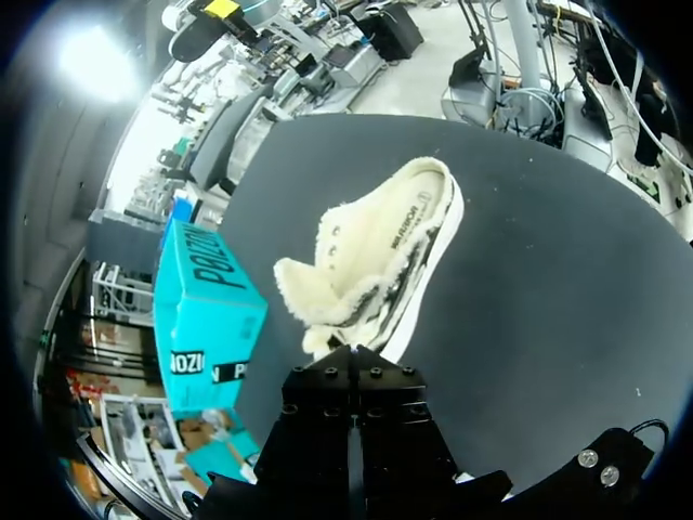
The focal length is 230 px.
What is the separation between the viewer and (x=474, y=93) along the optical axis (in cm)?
65.9

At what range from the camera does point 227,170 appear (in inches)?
40.19

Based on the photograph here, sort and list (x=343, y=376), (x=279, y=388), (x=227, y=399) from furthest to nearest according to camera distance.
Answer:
1. (x=227, y=399)
2. (x=279, y=388)
3. (x=343, y=376)

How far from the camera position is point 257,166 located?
558mm

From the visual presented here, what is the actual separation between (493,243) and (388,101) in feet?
5.43

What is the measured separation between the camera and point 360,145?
341 mm

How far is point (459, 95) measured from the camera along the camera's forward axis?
2.290 ft

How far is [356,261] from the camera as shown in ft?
0.62

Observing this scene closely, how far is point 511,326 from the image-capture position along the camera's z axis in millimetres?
175

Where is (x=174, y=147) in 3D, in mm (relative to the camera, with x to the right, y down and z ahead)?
(-3424, -2274, 2937)

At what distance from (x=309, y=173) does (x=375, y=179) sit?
0.15 meters

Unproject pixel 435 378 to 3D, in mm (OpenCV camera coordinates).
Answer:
(85, 116, 206)

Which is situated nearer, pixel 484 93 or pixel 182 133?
pixel 484 93

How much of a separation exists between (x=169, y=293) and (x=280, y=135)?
0.58 m

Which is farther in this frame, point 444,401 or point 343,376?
point 444,401

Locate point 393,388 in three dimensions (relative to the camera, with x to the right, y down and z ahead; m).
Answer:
(0.014, 0.043, 0.072)

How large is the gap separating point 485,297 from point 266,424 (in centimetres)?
41.3

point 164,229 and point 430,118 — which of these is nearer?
point 430,118

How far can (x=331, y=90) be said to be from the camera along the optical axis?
5.536 ft

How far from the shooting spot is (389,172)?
0.29 metres

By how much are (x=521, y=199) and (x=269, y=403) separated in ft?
1.57

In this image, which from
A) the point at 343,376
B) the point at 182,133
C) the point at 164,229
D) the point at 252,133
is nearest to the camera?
the point at 343,376

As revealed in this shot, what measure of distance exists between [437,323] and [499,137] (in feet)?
0.80
